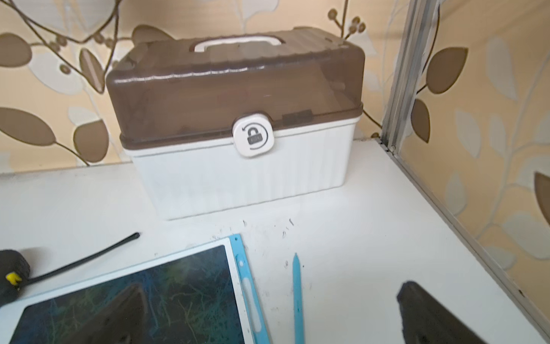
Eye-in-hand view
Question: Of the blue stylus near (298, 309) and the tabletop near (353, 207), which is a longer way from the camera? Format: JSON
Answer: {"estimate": "tabletop"}

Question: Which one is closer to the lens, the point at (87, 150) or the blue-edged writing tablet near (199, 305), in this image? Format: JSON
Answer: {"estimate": "blue-edged writing tablet near (199, 305)"}

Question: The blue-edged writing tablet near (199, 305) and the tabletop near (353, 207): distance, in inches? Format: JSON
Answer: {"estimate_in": 10.0}

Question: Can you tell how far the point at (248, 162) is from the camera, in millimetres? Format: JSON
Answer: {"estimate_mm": 353}

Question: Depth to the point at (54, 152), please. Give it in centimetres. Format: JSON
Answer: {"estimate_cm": 50.3}

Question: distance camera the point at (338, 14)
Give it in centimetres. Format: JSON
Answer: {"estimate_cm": 44.4}

